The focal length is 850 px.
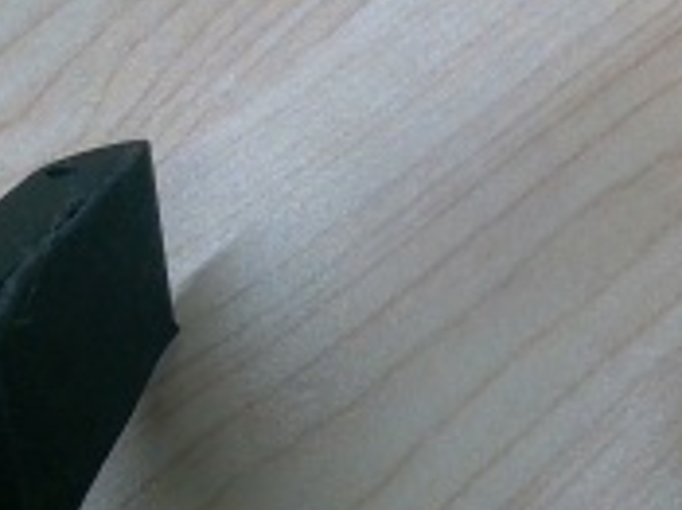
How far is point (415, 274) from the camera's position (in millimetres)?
104

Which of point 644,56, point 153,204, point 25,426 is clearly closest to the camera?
point 25,426

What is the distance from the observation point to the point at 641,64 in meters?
0.112

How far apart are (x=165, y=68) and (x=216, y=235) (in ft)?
0.086

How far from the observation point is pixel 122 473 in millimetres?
99

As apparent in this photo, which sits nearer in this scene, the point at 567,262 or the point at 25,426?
the point at 25,426

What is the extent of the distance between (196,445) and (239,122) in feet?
0.138

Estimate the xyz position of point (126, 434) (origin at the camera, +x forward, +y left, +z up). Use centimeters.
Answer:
(10.0, 2.4, -2.0)

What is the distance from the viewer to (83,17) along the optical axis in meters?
0.121

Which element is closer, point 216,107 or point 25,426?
point 25,426

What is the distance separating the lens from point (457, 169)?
109 mm

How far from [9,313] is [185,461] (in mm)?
39

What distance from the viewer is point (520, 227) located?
0.105m

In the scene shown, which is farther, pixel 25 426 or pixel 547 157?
pixel 547 157

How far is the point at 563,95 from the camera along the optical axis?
11.2 centimetres

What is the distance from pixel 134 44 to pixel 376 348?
0.055 meters

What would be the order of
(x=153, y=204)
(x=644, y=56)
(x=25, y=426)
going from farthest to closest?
(x=644, y=56)
(x=153, y=204)
(x=25, y=426)

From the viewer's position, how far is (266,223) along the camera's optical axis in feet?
0.355

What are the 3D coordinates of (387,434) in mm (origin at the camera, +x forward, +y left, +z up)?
(98, -6, -21)

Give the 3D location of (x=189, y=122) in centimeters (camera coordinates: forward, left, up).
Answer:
(11.4, 2.0, 1.8)

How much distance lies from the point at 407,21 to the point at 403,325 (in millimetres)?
44

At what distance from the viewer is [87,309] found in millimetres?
78
